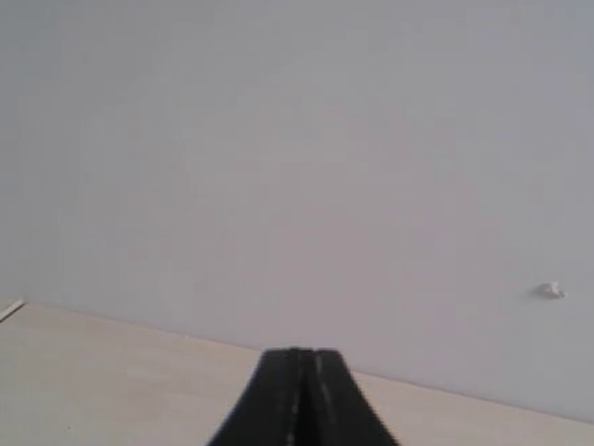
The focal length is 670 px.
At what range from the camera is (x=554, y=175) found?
21.31 inches

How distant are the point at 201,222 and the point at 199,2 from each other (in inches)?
7.66

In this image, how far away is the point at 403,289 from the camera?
607 mm

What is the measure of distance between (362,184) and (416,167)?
0.159ft

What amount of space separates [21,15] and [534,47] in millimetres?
424

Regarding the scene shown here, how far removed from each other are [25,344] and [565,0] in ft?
1.784

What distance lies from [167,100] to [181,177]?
7.0 centimetres

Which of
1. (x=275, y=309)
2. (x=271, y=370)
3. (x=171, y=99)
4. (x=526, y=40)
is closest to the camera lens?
(x=271, y=370)

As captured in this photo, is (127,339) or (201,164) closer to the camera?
(201,164)

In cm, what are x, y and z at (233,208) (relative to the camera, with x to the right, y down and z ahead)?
(-5.8, -1.3, 61.2)

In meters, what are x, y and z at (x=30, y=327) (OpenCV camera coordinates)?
(-0.260, 0.102, 0.664)

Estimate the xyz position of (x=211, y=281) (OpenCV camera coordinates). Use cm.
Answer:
(-8.2, 5.6, 64.7)

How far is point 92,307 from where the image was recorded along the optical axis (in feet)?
2.258

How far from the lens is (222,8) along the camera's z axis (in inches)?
21.45

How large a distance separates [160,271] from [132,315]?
63 millimetres

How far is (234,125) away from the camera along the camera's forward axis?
0.581m

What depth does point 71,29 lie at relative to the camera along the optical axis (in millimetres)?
578

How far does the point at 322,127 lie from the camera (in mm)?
566

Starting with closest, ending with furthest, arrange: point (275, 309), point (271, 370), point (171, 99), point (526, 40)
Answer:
1. point (271, 370)
2. point (526, 40)
3. point (171, 99)
4. point (275, 309)

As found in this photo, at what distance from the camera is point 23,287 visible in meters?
0.697

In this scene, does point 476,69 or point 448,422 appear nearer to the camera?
point 476,69

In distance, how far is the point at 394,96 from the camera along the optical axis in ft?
1.782

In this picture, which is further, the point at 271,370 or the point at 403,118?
the point at 403,118
